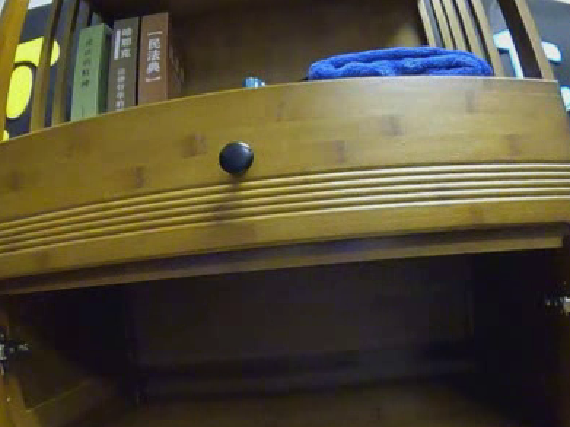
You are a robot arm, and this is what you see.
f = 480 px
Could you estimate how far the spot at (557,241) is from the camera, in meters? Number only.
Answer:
0.348
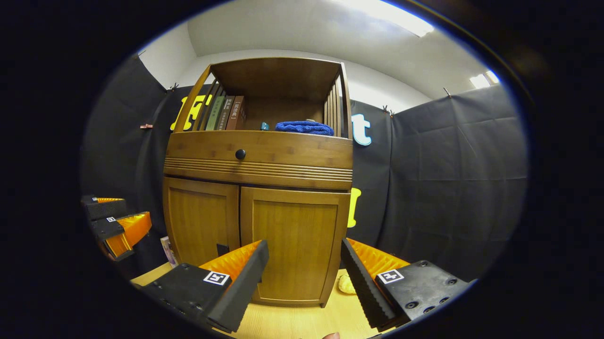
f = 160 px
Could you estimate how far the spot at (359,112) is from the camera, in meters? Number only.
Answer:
1.065
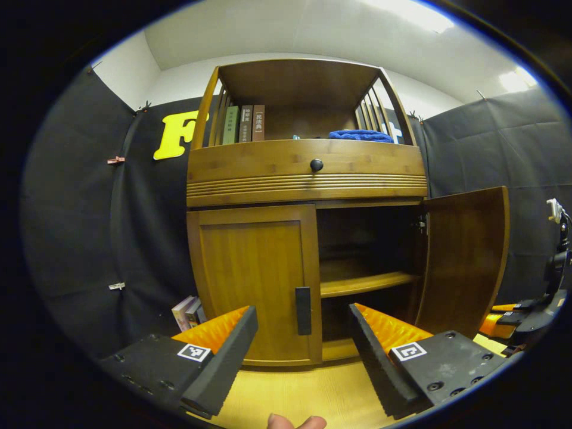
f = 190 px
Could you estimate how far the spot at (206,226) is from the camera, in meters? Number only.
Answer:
0.379
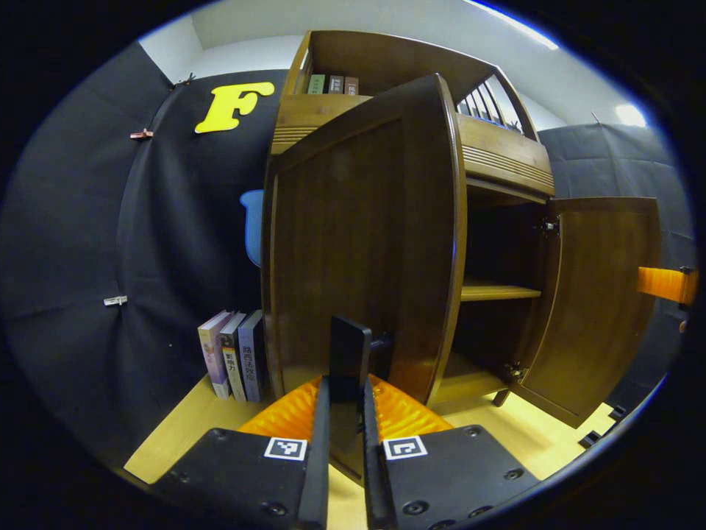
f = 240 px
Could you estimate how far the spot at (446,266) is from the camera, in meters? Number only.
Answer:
0.115
